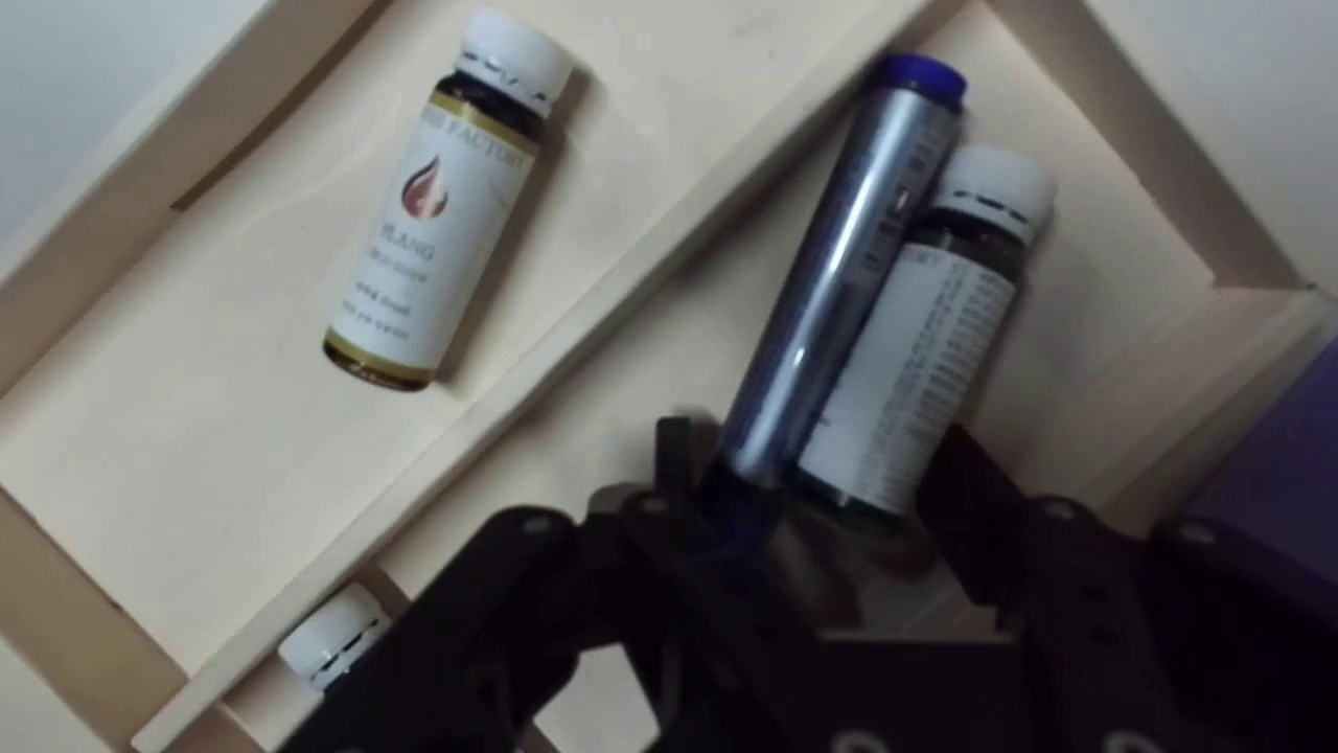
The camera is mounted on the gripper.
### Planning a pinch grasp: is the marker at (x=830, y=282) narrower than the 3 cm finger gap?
Yes

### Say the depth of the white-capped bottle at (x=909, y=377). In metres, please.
The white-capped bottle at (x=909, y=377) sits about 0.15 m away.

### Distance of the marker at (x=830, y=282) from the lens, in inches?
6 in, roughly.

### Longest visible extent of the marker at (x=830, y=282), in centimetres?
around 9 cm

